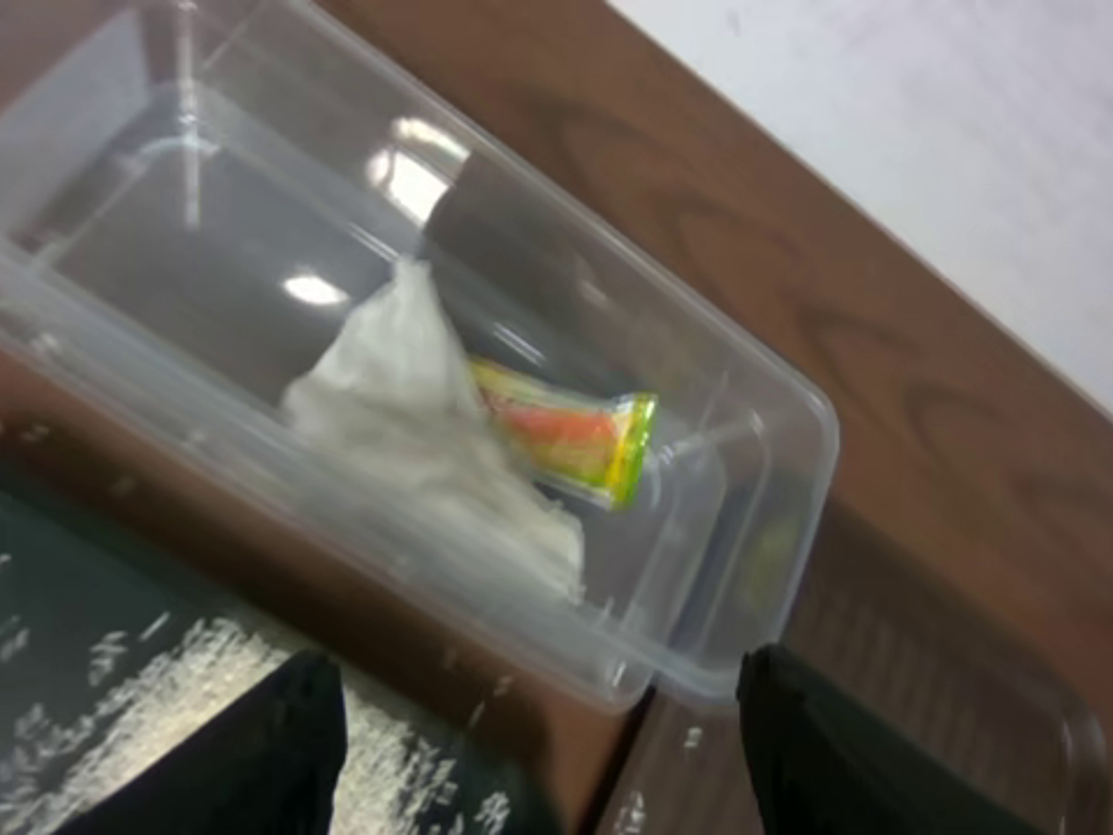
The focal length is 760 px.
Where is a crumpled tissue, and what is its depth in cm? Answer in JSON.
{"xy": [416, 430], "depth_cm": 29.3}
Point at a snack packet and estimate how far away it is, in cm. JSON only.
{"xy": [566, 441], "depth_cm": 34.4}
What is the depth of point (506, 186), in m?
0.290
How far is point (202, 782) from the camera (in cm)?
6.3
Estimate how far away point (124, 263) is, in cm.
30.7
